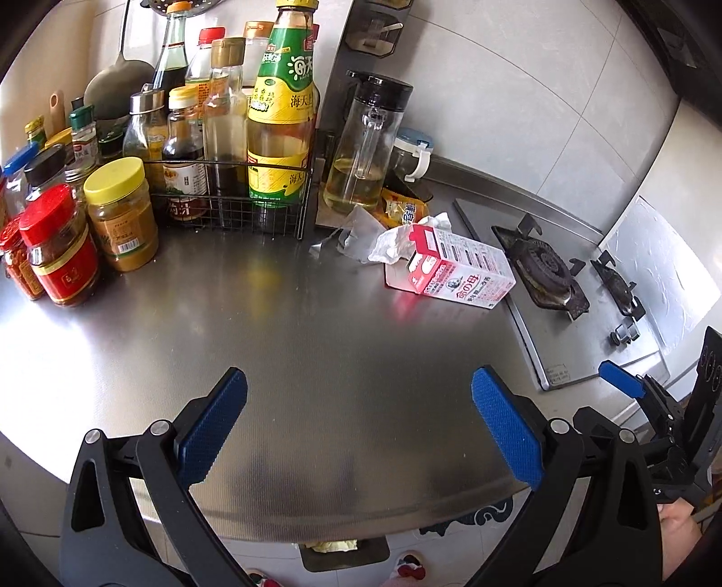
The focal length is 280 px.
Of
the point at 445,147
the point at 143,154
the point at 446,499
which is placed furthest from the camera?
the point at 445,147

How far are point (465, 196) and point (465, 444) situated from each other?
52.1cm

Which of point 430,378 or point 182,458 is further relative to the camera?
point 430,378

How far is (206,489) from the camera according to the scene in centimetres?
13.8

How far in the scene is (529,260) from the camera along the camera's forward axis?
417mm

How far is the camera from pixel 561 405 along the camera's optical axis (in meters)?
0.264

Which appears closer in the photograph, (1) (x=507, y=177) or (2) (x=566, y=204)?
(1) (x=507, y=177)

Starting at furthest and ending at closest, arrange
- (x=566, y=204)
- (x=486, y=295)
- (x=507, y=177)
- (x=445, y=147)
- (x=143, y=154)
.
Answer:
(x=566, y=204)
(x=507, y=177)
(x=445, y=147)
(x=486, y=295)
(x=143, y=154)

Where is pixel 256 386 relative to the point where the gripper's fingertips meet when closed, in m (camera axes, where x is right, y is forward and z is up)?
(-0.084, 0.073, -0.043)

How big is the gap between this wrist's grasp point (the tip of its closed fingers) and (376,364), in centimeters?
12.2

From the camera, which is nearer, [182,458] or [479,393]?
[182,458]

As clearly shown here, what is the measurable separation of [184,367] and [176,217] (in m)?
0.188

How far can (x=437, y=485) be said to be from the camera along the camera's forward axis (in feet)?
0.599

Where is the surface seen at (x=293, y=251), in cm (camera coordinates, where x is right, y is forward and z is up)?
(-7.9, 31.3, 4.5)

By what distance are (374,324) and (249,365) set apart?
0.127 m

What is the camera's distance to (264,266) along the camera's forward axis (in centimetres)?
28.8

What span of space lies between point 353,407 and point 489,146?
61.0 centimetres

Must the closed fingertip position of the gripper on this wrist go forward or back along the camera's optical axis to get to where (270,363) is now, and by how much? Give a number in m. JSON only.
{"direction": "forward", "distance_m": 0.090}

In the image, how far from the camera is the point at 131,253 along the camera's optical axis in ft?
0.706

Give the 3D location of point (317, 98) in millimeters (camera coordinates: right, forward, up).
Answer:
(-56, 286, 242)

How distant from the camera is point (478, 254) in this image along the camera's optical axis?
12.03 inches

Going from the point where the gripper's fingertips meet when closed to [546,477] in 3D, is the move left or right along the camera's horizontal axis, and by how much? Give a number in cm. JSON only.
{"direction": "right", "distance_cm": 4.6}

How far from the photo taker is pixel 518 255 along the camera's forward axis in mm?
411

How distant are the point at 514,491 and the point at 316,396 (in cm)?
21.5

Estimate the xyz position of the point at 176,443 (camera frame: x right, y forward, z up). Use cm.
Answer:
(-5.3, 5.7, -4.4)

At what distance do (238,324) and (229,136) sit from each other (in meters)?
0.195

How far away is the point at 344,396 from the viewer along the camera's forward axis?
0.219 m
